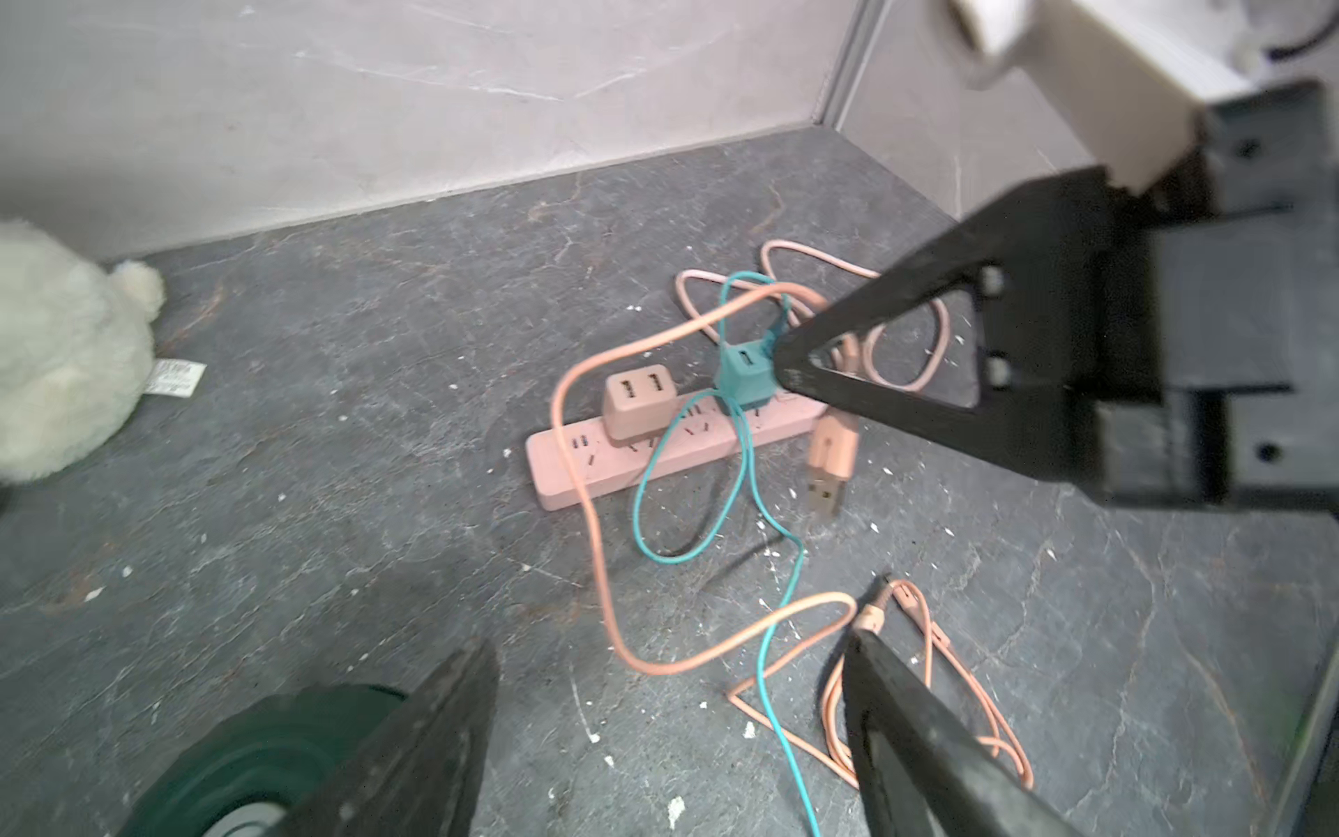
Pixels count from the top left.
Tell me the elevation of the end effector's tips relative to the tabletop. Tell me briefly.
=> The tool tip's height over the tabletop is 7.6 inches.
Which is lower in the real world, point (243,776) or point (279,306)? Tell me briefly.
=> Of point (243,776) and point (279,306), point (279,306) is lower.
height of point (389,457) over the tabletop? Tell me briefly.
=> Measured up from the tabletop, point (389,457) is at 0.0 inches.
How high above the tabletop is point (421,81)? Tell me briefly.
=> Point (421,81) is 3.3 inches above the tabletop.
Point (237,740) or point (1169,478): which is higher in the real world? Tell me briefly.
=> Of point (237,740) and point (1169,478), point (1169,478) is higher.
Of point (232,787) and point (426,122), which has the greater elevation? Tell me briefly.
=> The one that's higher is point (232,787).
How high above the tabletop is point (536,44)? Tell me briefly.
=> Measured up from the tabletop, point (536,44) is at 4.2 inches.
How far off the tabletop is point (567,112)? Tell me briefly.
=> Measured up from the tabletop, point (567,112) is at 1.7 inches.
